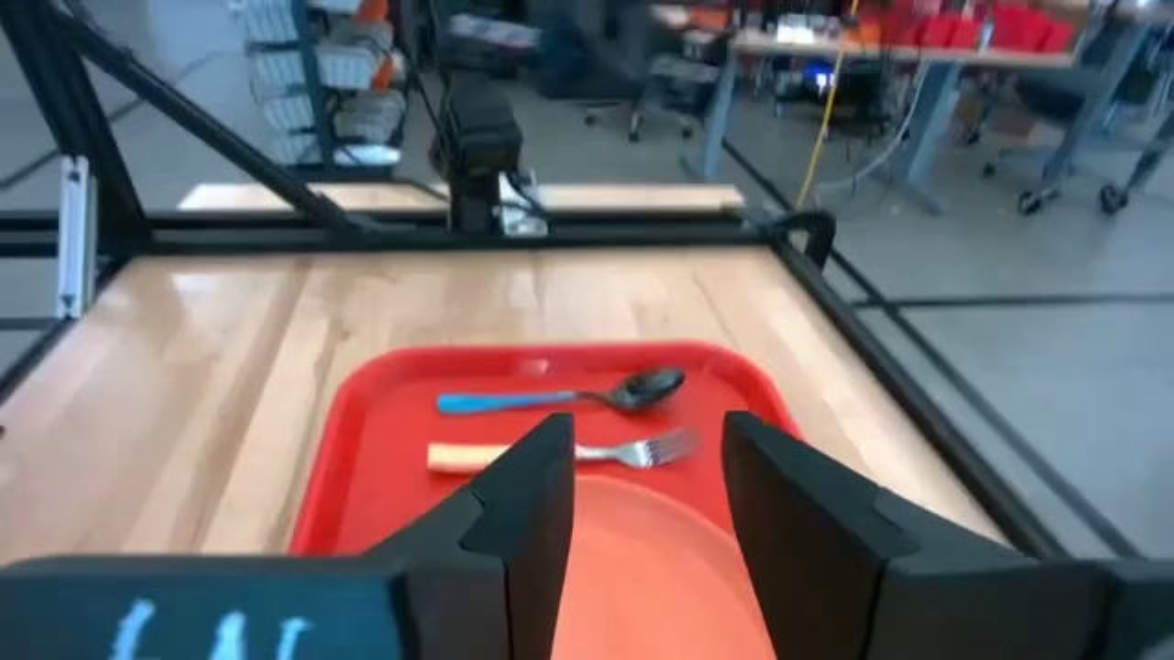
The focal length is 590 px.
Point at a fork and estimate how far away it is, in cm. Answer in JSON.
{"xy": [459, 459], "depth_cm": 42.5}
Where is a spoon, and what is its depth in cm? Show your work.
Location: (646, 387)
Edge pixels: (445, 414), (680, 386)
Size in the image = √((680 - 445)² + (414 - 386)²) = 237 px
True size ≈ 19.1 cm
Distance = focal length × true size / size in the image = 590 × 19.1 / 237 = 47.5 cm
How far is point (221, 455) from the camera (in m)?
0.423
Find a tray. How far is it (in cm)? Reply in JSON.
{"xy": [373, 488], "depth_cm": 40.9}
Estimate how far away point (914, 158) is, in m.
3.226
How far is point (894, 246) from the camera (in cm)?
274.6
